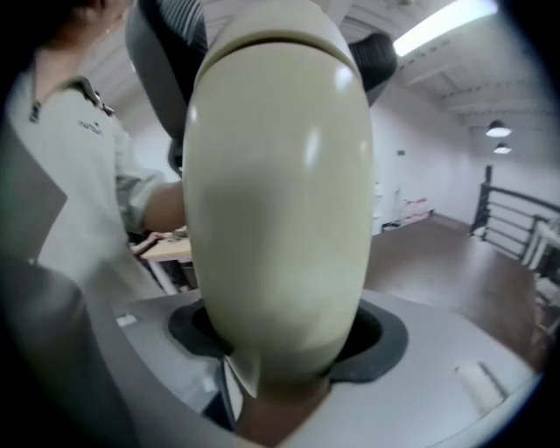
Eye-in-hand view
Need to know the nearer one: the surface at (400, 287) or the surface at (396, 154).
surface at (400, 287)
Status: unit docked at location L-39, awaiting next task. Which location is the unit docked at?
The unit is docked at location L-39.
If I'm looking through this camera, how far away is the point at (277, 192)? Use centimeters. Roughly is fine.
4
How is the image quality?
The image is somewhat soft, with fisheye distortion and dark corners.
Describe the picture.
A wide-angle view shows a large, glossy cream-colored rounded object held up close between dark gripper parts, with a person in a light top on the left and a white-walled room with a railing behind.
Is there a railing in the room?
Yes, there is a dark railing on the right side.
